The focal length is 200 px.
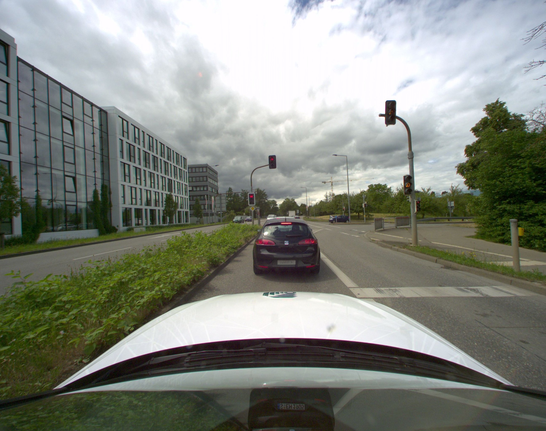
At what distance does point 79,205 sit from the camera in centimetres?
2628

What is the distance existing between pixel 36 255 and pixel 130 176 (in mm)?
28769

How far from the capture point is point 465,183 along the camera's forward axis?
18929mm

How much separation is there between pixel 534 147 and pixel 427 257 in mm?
7449

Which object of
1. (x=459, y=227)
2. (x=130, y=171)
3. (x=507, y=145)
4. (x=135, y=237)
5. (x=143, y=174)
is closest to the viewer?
(x=507, y=145)

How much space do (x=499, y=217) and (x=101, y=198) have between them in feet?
135

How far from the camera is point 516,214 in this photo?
905 cm

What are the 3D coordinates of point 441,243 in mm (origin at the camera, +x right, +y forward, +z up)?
(7899, 9819, -1374)

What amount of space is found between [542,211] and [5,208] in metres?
29.5

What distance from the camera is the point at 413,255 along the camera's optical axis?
24.0 feet

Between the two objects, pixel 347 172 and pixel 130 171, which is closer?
pixel 347 172

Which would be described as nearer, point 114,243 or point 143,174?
point 114,243

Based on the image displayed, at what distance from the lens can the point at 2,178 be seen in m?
14.3

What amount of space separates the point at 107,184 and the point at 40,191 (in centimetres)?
934

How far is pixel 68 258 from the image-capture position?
8411 millimetres

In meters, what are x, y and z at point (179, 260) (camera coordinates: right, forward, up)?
(-2.46, 5.19, -1.16)

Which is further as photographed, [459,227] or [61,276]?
[459,227]

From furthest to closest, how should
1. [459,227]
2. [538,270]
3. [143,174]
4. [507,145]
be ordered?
[143,174], [459,227], [507,145], [538,270]

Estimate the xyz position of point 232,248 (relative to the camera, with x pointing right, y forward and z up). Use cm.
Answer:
(-163, 742, -121)

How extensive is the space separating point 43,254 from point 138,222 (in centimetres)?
2834

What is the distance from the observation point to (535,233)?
8057mm

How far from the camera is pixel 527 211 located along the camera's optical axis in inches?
328

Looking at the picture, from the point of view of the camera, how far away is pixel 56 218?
26737 mm
